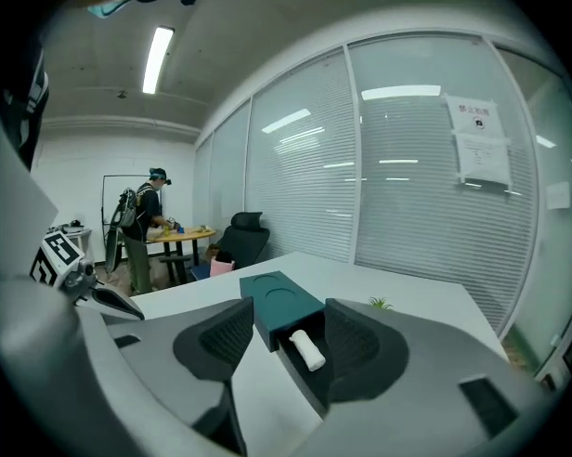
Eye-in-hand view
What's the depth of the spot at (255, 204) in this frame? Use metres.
Looks like 1.337 m.
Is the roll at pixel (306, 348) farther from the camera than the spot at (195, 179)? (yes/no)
no
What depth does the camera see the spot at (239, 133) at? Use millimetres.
That's 1493 mm.
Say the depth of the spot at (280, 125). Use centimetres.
Somewhere near 106.7 cm.
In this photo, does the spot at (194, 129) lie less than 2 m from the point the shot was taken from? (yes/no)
no
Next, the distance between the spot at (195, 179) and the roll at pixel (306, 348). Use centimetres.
351.1 cm
